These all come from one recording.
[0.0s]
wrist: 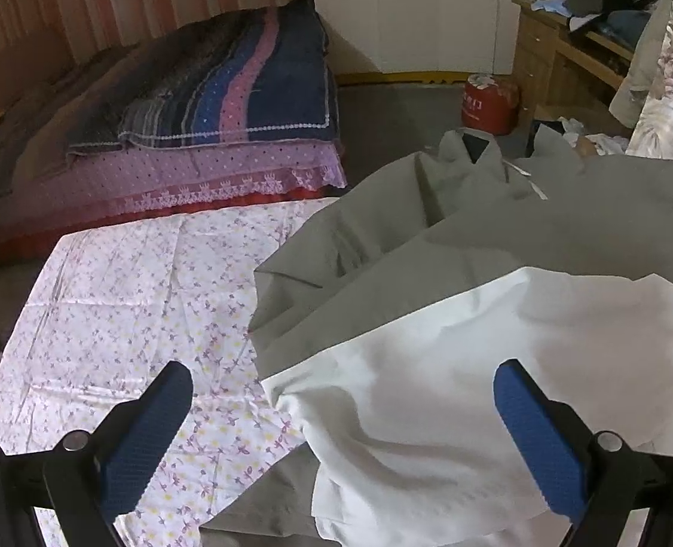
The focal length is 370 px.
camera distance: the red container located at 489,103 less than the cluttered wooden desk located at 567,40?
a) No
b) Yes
a

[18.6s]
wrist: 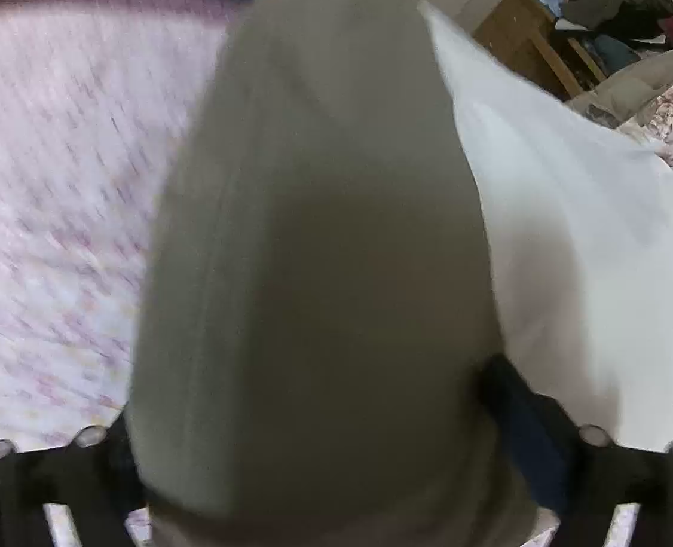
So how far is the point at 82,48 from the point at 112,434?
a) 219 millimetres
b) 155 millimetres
a

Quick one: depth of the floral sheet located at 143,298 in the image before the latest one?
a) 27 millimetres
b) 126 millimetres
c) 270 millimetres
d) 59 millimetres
c

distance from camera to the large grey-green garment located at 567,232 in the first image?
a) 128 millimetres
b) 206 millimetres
b

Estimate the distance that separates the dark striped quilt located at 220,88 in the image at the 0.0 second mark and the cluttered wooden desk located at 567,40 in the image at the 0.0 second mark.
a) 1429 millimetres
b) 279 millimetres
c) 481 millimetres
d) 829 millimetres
a

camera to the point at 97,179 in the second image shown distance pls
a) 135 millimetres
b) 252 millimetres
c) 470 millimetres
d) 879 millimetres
a

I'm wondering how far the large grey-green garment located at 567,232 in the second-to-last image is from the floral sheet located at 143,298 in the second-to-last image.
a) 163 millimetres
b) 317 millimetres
b

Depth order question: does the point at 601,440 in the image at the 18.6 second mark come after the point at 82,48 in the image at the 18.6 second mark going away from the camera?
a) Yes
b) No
b

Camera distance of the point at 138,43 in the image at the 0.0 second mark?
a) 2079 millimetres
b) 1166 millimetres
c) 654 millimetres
a

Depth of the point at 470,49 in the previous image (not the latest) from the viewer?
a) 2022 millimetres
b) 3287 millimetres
a

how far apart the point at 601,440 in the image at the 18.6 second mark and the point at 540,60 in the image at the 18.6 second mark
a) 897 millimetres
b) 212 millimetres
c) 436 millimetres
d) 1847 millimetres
d

